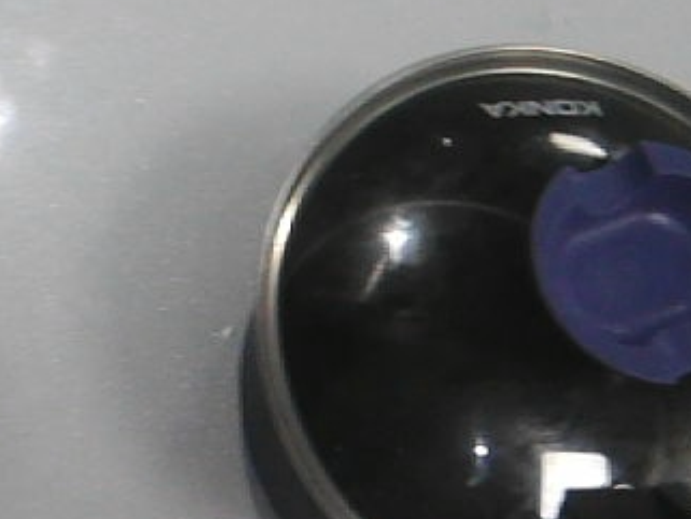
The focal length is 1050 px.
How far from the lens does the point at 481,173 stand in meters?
0.307

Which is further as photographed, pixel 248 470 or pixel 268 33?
pixel 268 33

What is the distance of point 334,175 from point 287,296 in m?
0.039

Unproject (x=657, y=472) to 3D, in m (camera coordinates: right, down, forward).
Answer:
(0.082, 0.056, 0.285)

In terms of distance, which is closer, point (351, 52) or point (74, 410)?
point (74, 410)

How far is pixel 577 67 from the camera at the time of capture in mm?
336

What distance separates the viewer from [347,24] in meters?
0.430

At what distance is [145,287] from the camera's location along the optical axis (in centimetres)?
37.1

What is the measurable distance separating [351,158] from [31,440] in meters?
0.143

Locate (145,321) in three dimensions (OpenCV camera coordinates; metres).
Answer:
(-0.070, 0.022, 0.367)

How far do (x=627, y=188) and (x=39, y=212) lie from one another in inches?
8.12

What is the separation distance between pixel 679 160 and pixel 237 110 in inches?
7.29

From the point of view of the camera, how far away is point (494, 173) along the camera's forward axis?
30.8 centimetres

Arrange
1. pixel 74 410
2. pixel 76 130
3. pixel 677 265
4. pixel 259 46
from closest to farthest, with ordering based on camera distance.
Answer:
pixel 677 265 → pixel 74 410 → pixel 76 130 → pixel 259 46

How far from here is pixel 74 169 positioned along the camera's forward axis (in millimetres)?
382

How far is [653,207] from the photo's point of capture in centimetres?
26.9

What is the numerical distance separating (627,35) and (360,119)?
19.0 cm

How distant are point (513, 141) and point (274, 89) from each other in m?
0.128

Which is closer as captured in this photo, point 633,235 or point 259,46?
point 633,235

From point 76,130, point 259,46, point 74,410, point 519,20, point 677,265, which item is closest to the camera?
point 677,265

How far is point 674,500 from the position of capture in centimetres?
10.4

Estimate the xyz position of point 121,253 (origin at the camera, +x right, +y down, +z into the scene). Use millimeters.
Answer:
(-80, -2, 374)

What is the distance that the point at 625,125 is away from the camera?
0.326 m
